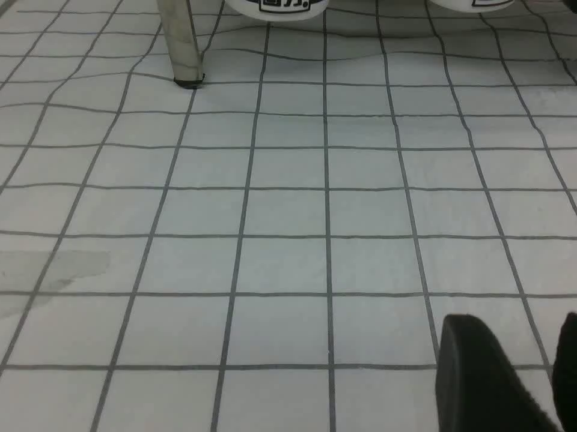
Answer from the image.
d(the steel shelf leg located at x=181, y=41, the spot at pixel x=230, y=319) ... 216 mm
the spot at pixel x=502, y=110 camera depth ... 379 mm
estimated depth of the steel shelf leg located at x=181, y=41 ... 382 mm
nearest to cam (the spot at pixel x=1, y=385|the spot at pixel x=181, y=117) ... the spot at pixel x=1, y=385
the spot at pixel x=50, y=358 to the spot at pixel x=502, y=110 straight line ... 321 mm
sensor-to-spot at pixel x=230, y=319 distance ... 258 mm
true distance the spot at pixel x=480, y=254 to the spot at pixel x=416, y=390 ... 90 mm
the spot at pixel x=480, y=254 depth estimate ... 284 mm
